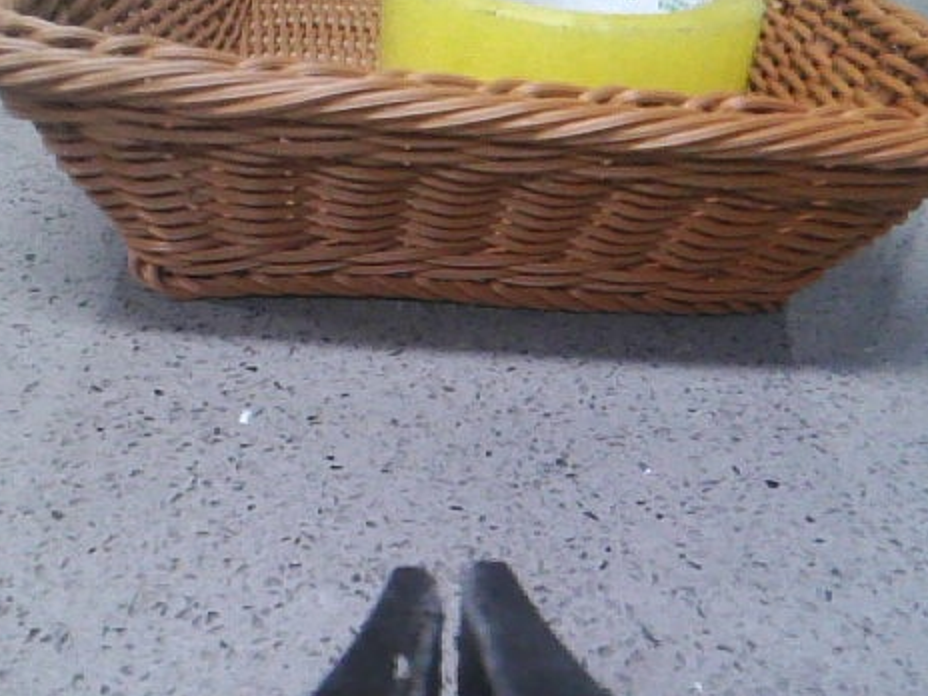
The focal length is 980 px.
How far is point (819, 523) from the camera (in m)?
0.20
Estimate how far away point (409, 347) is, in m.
0.24
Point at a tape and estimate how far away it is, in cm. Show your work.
Pixel: (569, 19)
Endpoints: (382, 8), (759, 33)
Apparent span = sqrt((759 - 382)**2 + (33 - 8)**2) = 378 px
Real span ~ 10.5 cm
Depth = focal length * real span / apparent span = 980 * 10.5 / 378 = 27.2 cm
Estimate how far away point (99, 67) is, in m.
0.18
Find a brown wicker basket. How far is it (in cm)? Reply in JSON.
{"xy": [489, 185], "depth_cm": 21.3}
